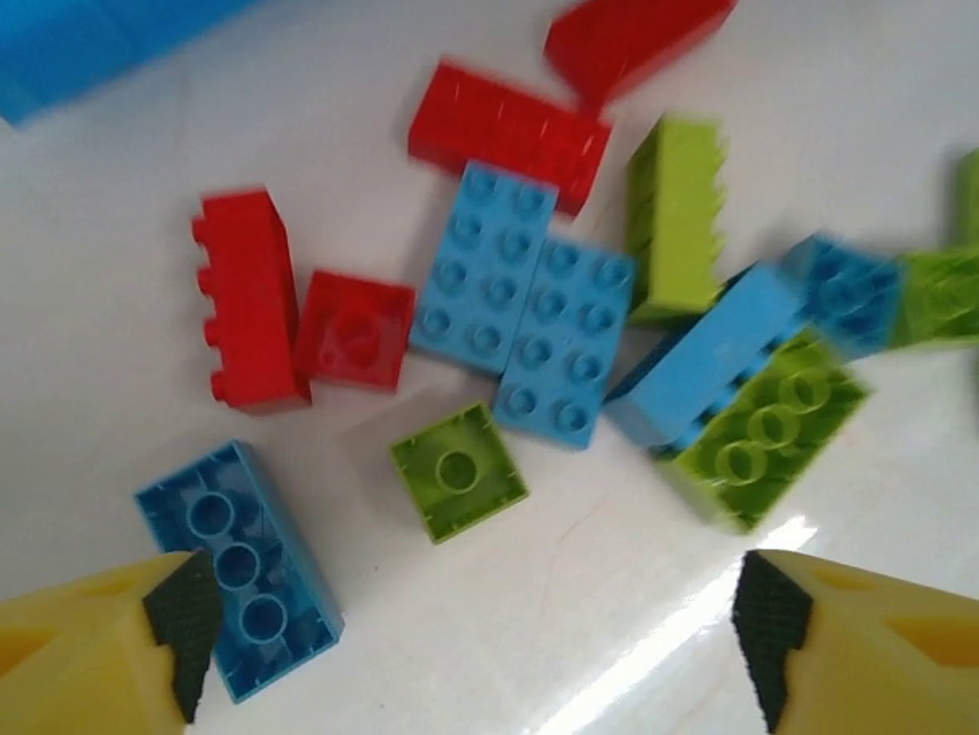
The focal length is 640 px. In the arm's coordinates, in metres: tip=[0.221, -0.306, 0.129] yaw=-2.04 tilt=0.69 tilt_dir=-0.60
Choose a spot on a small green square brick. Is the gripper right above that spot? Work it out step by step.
Small green square brick: at (459, 470)
Going straight down, the gripper lands at: (438, 541)
Gap right in the picture ≈ 0.007 m
Gap up in the picture ≈ 0.020 m
Picture right, in the arm's axes = (cos(yaw), sin(yaw)) = (cos(-2.04), sin(-2.04)) = (-0.452, -0.892)
Picture up, in the arm's axes = (-sin(yaw), cos(yaw)) = (0.892, -0.452)
Move = gap right × picture right + gap up × picture up = 0.007 × (-0.452, -0.892) + 0.020 × (0.892, -0.452) = (0.015, -0.015) m
Target = tip + move = (0.221, -0.306) + (0.015, -0.015) = (0.236, -0.321) m
Length of the move = √(0.015² + (-0.015)²) = 0.021 m
Lined up (within 0.02 m)? 0.021 ≥ 0.02, so no
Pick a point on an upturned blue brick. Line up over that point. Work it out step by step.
Upturned blue brick: at (239, 566)
Going straight down, the gripper lands at: (438, 541)
Gap right in the picture ≈ -0.056 m
Gap up in the picture ≈ -0.006 m
Picture right, in the arm's axes = (cos(yaw), sin(yaw)) = (cos(-2.04), sin(-2.04)) = (-0.452, -0.892)
Picture up, in the arm's axes = (-sin(yaw), cos(yaw)) = (0.892, -0.452)
Move = gap right × picture right + gap up × picture up = -0.056 × (-0.452, -0.892) + (-0.006) × (0.892, -0.452) = (0.020, 0.053) m
Target = tip + move = (0.221, -0.306) + (0.020, 0.053) = (0.241, -0.253) m
Length of the move = √(0.020² + 0.053²) = 0.057 m
Lined up already (within 0.02 m)? 0.057 ≥ 0.02, so no
